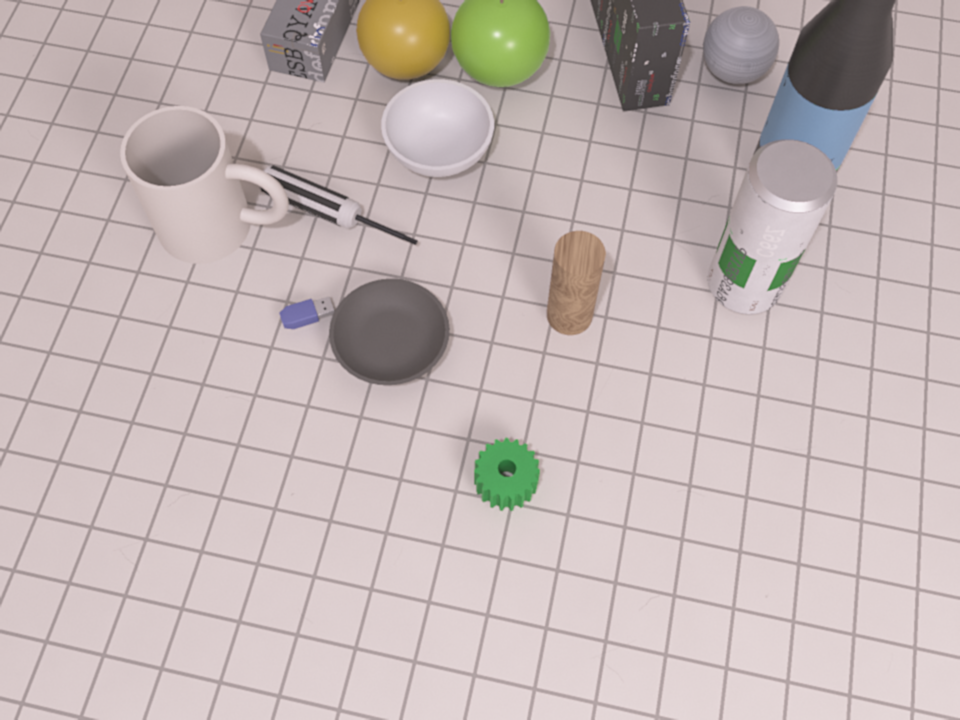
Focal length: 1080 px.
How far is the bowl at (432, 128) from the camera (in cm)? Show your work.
Physical span ≈ 8.2 cm
Edge pixels: (382, 128), (493, 128)
Span in pixels = 493 - 382 = 111 px
Distance = focal length * physical span / span in pixels = 1080 * 8.2 / 111 = 79.8 cm
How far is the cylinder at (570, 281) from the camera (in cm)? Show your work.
Physical span ≈ 3.1 cm
Edge pixels: (550, 279), (598, 286)
Span in pixels = sqrt((598 - 550)^2 + (286 - 279)^2) = 49 px
Distance = focal length * physical span / span in pixels = 1080 * 3.1 / 49 = 68.3 cm
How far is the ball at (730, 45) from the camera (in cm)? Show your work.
Physical span ≈ 5.5 cm
Edge pixels: (703, 45), (778, 45)
Span in pixels = 778 - 703 = 75 px
Distance = focal length * physical span / span in pixels = 1080 * 5.5 / 75 = 79.2 cm
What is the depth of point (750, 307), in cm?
73.7
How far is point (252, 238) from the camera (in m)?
0.776
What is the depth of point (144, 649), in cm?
64.8
